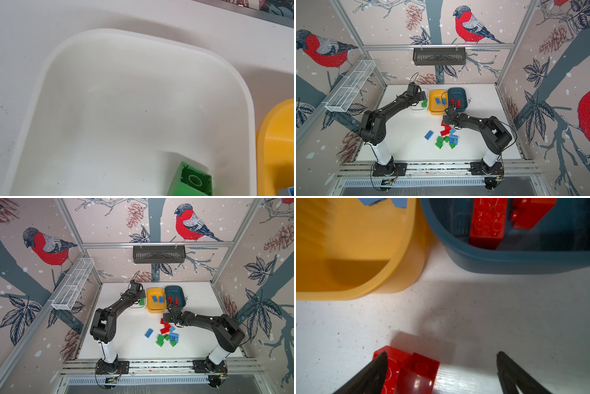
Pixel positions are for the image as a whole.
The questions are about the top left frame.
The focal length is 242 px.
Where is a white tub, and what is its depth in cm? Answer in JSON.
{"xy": [147, 41], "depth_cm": 19.9}
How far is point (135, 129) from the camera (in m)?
0.235
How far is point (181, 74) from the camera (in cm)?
22.8
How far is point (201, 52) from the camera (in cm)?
20.2
